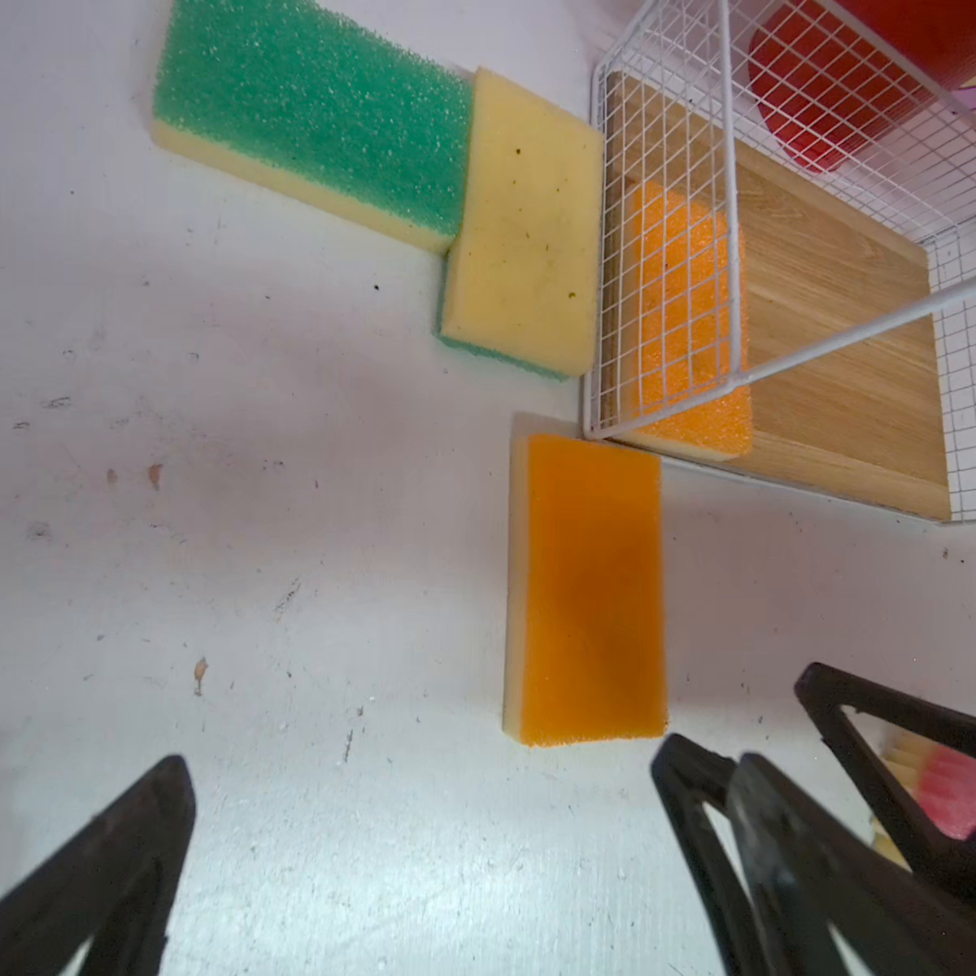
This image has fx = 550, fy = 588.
how far away is the orange sponge located at (674, 235) from the camera in this shot
(A) 54.9 centimetres (B) 25.9 centimetres (C) 12.3 centimetres
-> B
how big is the yellow sponge located at (522, 279) lengthwise
(A) 2.6 centimetres (B) 5.6 centimetres (C) 11.9 centimetres
-> C
Find the depth of the green sponge located at (294, 99).
(A) 2.0 centimetres (B) 4.3 centimetres (C) 9.4 centimetres (D) 20.2 centimetres
-> D
